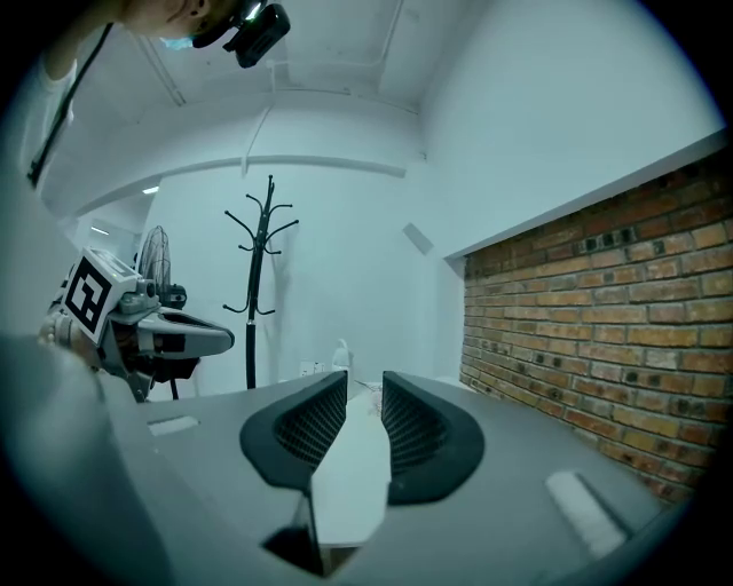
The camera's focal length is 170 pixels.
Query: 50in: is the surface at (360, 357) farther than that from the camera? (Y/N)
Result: N
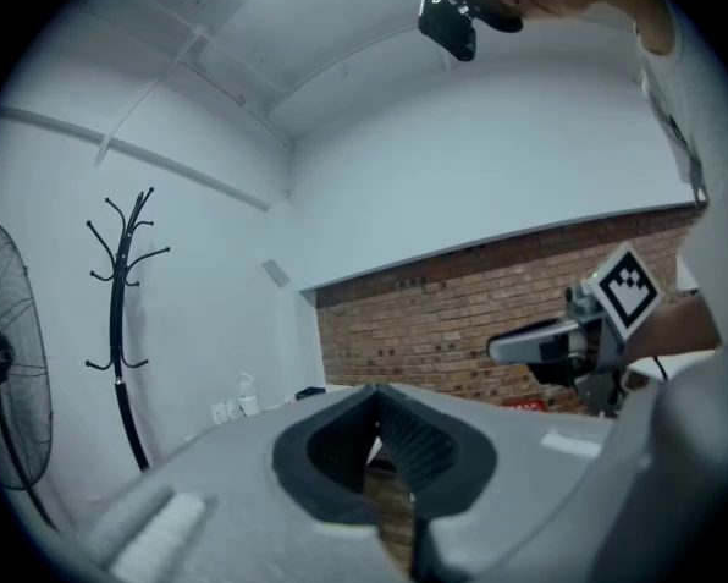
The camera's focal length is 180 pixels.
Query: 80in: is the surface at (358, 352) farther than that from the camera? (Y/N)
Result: N
